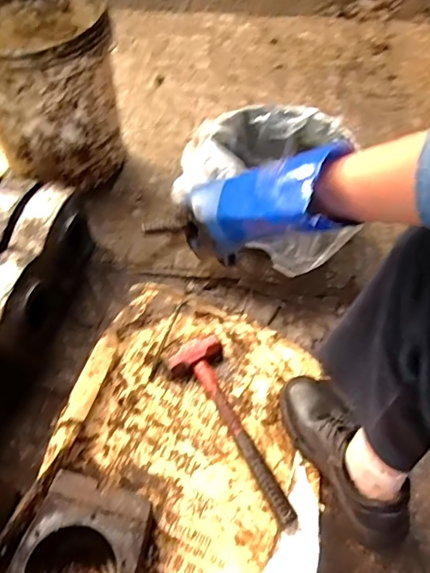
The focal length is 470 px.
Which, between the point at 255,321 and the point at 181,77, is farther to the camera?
the point at 181,77

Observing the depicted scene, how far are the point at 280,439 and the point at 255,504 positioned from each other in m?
0.11

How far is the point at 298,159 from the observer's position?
0.41 meters

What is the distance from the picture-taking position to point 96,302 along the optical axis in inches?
35.64

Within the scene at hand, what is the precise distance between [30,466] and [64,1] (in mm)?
882

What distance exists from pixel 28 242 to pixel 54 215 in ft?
0.21

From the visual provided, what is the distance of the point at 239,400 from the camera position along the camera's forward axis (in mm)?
795

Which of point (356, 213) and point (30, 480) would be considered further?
point (30, 480)

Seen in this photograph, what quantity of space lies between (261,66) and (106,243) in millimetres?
661

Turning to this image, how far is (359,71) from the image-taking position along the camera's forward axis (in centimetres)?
120.8

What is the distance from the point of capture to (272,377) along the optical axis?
2.673 feet

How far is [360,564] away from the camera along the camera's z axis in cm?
68.2

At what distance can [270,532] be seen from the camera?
686mm

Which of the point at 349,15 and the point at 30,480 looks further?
the point at 349,15

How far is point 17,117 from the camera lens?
827 millimetres

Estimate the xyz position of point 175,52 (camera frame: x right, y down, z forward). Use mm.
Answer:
(-111, -652, 1280)

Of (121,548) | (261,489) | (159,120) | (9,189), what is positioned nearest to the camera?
(121,548)

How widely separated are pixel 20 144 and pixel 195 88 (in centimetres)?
52.8

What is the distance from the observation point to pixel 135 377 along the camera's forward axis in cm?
81.0

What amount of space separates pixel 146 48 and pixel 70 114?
1.825ft

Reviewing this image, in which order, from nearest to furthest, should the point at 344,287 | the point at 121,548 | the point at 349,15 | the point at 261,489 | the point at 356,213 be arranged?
the point at 356,213 < the point at 121,548 < the point at 261,489 < the point at 344,287 < the point at 349,15

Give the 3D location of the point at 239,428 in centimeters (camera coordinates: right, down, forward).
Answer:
(3.9, 22.7, 75.6)

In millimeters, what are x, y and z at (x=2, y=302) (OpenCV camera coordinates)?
(-320, 25, 690)
